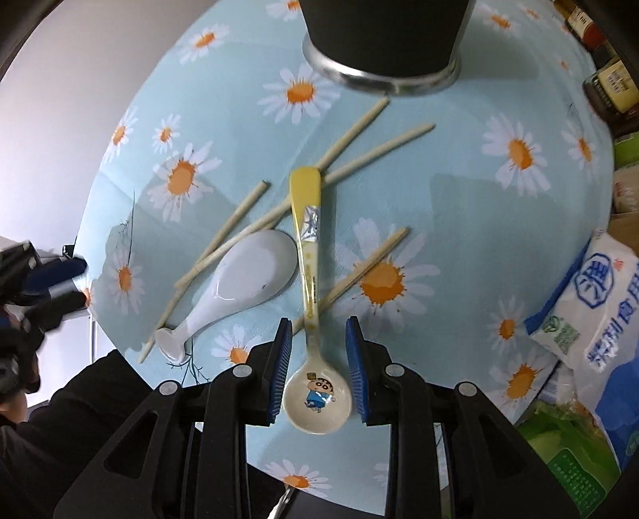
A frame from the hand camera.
Prompt: Can you estimate how far the surface at <319, 228> is from the surface at <334, 195>?
Response: 2.3 centimetres

Prompt: So how far away from us is the surface at <463, 346> in this picture?
A: 12.4 centimetres
B: 18.4 centimetres
Response: A

Prompt: What depth does the camera see the surface at <505, 176> at?
A: 7.0 centimetres
B: 4.4 centimetres
C: 11.3 centimetres
D: 2.7 centimetres
Response: C

Prompt: Range to the surface at <319, 228>?
A: 7.1 centimetres
B: 12.6 centimetres
C: 40.3 centimetres
D: 22.6 centimetres
Response: B

Prompt: How far away does the surface at <147, 309> sit from the point where this was shot?
A: 11.1 centimetres
B: 16.5 centimetres
Response: B

Prompt: What's the range from the camera to the surface at <499, 114>?
A: 21.9 centimetres
B: 5.5 centimetres
C: 11.0 centimetres
Response: C

